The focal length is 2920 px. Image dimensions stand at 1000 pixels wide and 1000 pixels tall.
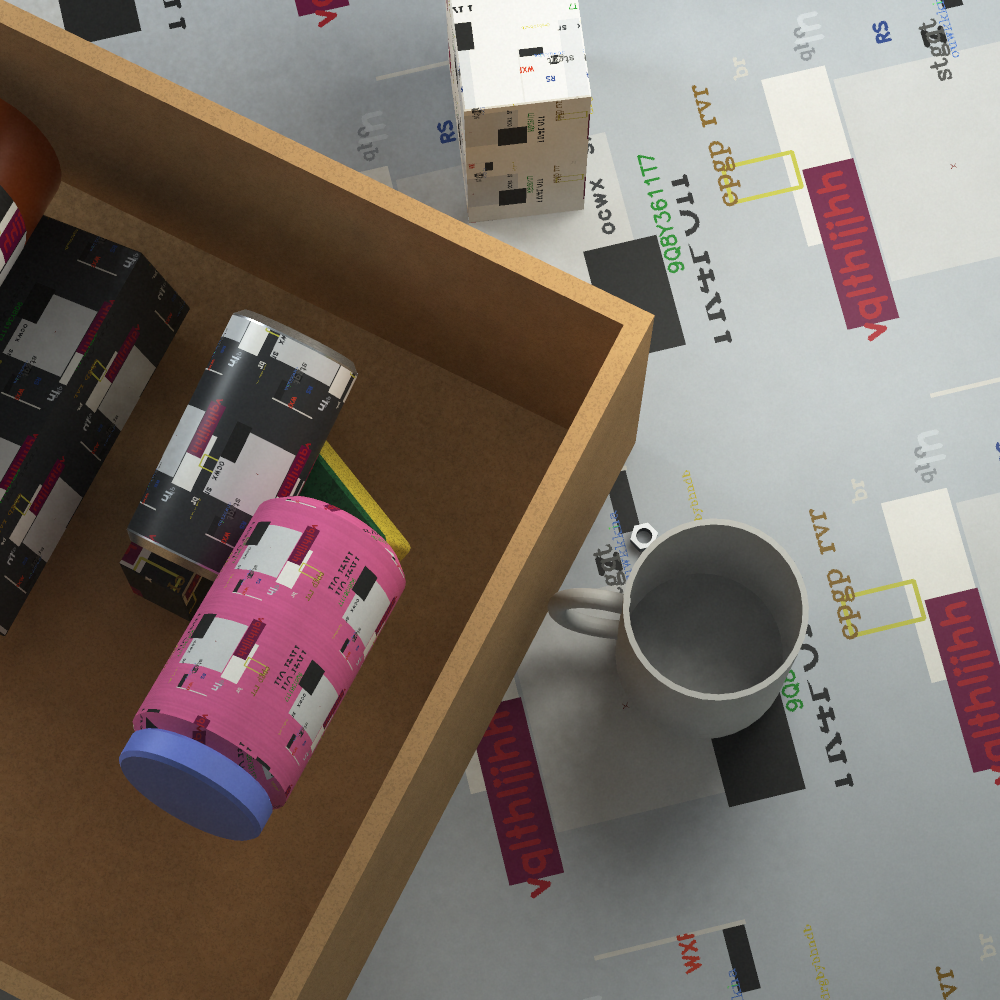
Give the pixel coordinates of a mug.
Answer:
(700, 626)

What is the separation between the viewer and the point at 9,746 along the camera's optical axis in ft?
4.922

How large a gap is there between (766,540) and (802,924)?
208 millimetres

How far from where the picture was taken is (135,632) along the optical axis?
4.969 ft

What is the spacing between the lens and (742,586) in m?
1.518

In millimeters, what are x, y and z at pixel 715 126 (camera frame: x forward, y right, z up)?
(1585, 117, 203)

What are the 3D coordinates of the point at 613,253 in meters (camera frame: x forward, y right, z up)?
(1.567, 0.061, 0.132)

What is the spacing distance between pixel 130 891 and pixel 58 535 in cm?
18.5

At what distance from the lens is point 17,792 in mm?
1494

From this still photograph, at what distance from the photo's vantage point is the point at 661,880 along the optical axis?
1485mm

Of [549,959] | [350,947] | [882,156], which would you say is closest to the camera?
[350,947]

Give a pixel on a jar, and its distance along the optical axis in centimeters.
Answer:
(263, 667), 127.7 centimeters

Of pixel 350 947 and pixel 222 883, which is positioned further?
pixel 222 883

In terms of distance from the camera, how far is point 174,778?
1272mm

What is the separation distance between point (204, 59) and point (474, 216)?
0.176 metres

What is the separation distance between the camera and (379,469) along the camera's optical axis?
60.45 inches

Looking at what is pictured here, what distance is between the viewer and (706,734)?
148.8 cm

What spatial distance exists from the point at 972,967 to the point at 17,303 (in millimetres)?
585

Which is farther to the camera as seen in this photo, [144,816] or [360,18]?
[360,18]
